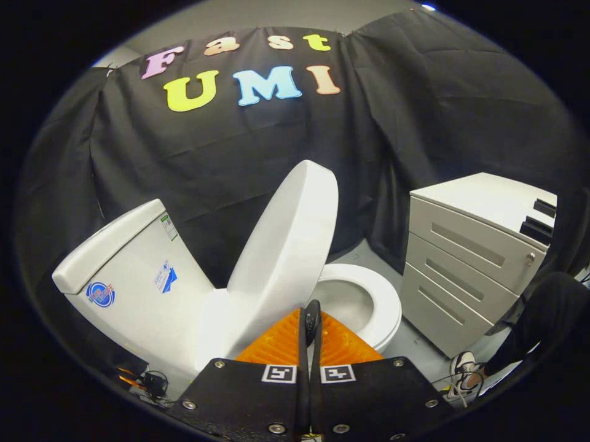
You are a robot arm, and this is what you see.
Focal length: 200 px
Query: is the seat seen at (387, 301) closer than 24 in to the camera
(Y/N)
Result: Y
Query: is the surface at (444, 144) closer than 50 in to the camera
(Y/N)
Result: Y
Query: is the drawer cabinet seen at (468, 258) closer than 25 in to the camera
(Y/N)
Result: Y
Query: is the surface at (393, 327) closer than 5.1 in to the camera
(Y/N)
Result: N
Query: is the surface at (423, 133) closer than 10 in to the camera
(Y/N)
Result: N
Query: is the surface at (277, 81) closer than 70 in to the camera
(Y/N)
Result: Y
